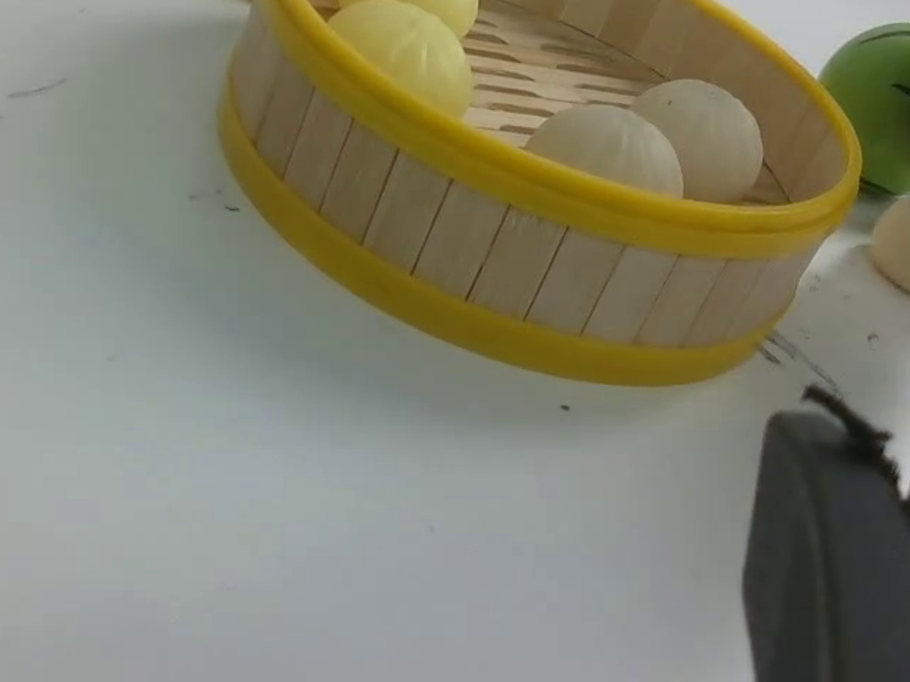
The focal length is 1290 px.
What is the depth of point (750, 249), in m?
0.39
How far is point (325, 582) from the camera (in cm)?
30.0
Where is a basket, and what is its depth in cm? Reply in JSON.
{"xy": [594, 279], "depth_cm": 37.8}
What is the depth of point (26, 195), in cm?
38.4
